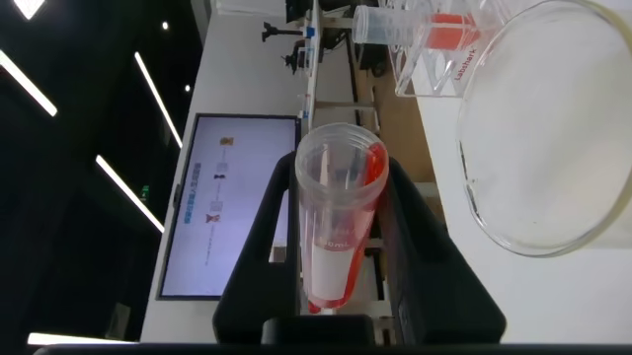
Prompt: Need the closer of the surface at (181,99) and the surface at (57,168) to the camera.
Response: The surface at (57,168)

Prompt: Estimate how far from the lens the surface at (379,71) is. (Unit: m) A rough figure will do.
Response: 3.1 m

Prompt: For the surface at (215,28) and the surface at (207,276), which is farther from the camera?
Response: The surface at (215,28)

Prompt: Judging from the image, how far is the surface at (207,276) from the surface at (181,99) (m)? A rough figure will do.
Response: 4.2 m

